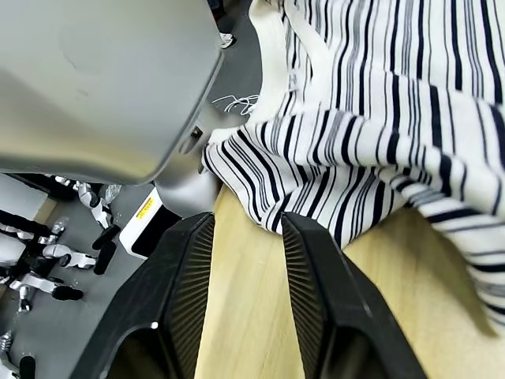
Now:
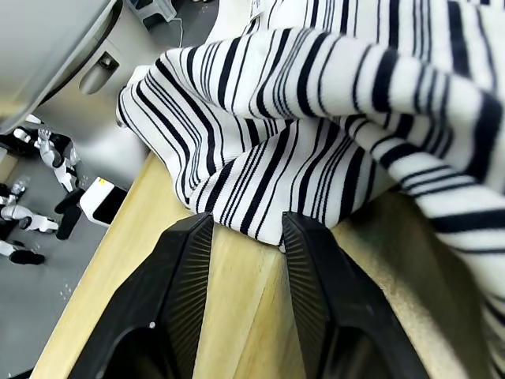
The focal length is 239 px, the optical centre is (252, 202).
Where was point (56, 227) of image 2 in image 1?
[93, 263]
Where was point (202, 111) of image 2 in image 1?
[264, 159]
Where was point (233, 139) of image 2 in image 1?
[288, 178]
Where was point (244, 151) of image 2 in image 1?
[298, 186]
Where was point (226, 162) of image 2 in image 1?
[286, 193]
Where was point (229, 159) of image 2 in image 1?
[288, 192]
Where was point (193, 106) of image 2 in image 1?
[258, 156]
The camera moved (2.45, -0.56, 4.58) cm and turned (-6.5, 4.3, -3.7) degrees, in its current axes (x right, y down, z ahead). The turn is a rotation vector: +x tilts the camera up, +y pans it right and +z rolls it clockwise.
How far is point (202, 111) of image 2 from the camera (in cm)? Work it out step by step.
In image 1: (264, 159)
Lens distortion: small
Without the rotation = (264, 159) rotated by (6.5, -4.3, 3.7) degrees = (250, 131)
Parallax in x = 250 - 202 = 48 px
Pixels from centre = 250 - 252 = -2 px
Depth = (focal length * move right - pixels from centre * move ahead) / parallax = (239 * 2.45 - (-2) * 4.58) / 48 = (585.55 - (-9.16)) / 48 = 594.71 / 48 = 12.4 cm
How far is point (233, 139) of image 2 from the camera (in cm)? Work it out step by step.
In image 1: (288, 178)
Lens distortion: small
Without the rotation = (288, 178) rotated by (6.5, -4.3, 3.7) degrees = (273, 152)
Parallax in x = 273 - 233 = 40 px
Pixels from centre = 273 - 252 = 21 px
Depth = (focal length * move right - pixels from centre * move ahead) / parallax = (239 * 2.45 - 21 * 4.58) / 40 = (585.55 - 96.18) / 40 = 489.37 / 40 = 12.2 cm
